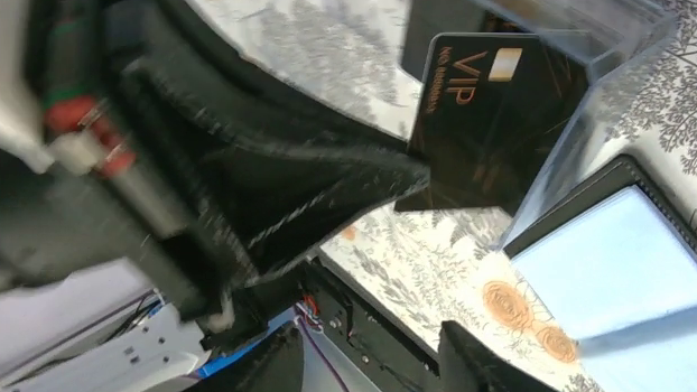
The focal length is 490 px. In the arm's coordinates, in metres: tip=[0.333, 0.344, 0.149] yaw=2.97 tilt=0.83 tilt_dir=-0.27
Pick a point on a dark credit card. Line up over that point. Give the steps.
Dark credit card: pixel (505, 87)
Going straight down, the gripper lands at: (610, 147)
Error right in the picture ≈ -0.020 m
Error up in the picture ≈ 0.042 m
Picture right, in the arm's axes = (cos(yaw), sin(yaw)) = (cos(2.97), sin(2.97)) = (-0.985, 0.171)
Picture up, in the arm's axes = (-sin(yaw), cos(yaw)) = (-0.171, -0.985)
Move = error right × picture right + error up × picture up = -0.020 × (-0.985, 0.171) + 0.042 × (-0.171, -0.985) = (0.013, -0.045) m
Goal = tip + move = (0.333, 0.344) + (0.013, -0.045) = (0.346, 0.299) m
Distance to move = √(0.013² + (-0.045)²) = 0.047 m
Already lined up (within 0.02 m)? 0.047 ≥ 0.02, so no
